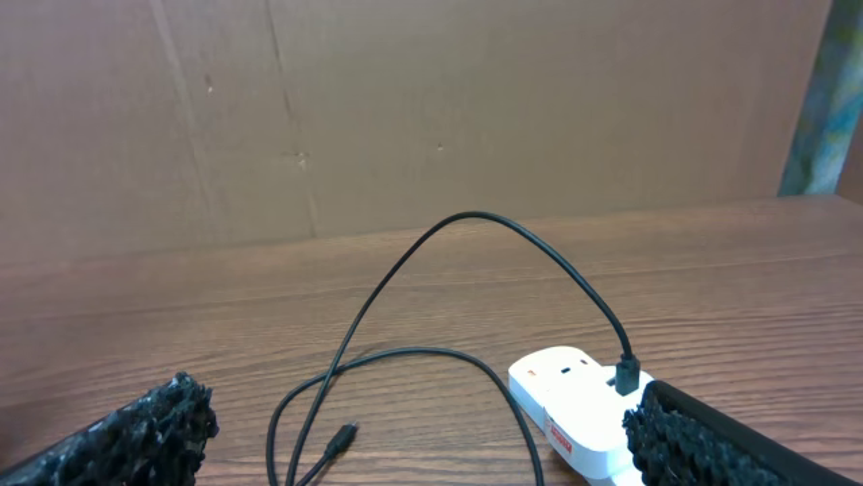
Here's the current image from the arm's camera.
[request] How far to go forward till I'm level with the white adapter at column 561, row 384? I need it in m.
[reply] Approximately 0.152 metres.
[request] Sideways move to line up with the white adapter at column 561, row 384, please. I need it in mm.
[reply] Right by 87 millimetres.
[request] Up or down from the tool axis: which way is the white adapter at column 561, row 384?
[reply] Down.
